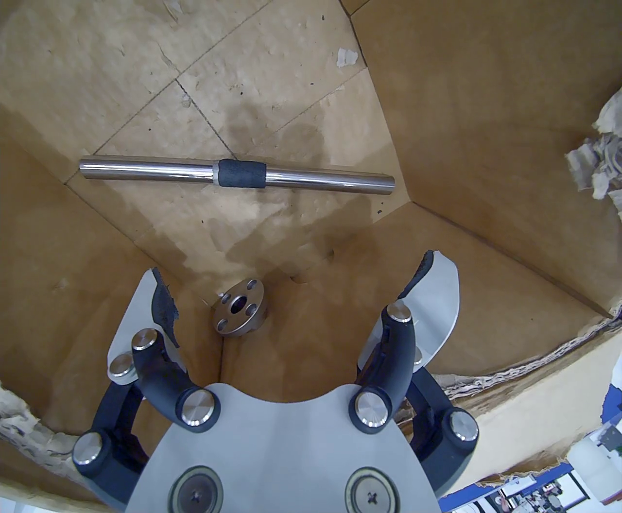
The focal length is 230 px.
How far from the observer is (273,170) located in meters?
0.515
